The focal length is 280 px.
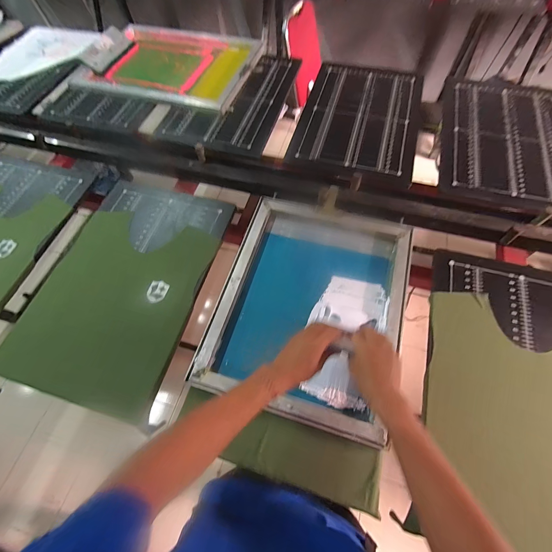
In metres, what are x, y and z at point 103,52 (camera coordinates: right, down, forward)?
(-0.672, -0.872, 1.084)

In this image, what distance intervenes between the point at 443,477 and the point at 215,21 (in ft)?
8.899

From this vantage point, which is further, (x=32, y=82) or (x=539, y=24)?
(x=539, y=24)

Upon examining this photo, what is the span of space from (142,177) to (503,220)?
3.298ft

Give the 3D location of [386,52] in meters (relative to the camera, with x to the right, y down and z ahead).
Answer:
(0.772, -1.564, 1.948)

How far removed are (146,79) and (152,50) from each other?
0.166 m

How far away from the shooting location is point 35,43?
1.178 m

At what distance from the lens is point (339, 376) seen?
0.586 metres

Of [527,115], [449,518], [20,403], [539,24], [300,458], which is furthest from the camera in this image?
[539,24]

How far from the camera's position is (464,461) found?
595 mm

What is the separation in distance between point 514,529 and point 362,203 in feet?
2.452

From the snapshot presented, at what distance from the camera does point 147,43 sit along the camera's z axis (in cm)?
113.9

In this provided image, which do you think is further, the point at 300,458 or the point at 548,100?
the point at 548,100

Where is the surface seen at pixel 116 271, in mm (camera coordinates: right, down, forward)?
(-412, -11, 717)

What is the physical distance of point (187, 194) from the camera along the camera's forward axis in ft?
2.723

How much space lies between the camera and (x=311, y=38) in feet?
4.604

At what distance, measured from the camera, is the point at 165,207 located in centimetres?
81.0

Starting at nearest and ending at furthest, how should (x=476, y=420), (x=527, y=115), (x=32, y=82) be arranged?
1. (x=476, y=420)
2. (x=527, y=115)
3. (x=32, y=82)

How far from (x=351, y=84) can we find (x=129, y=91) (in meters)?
0.818

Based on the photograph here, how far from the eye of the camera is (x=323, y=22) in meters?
1.915

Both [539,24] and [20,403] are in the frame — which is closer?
[20,403]

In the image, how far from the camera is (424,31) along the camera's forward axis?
178.3cm

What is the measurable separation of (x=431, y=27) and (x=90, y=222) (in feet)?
7.471
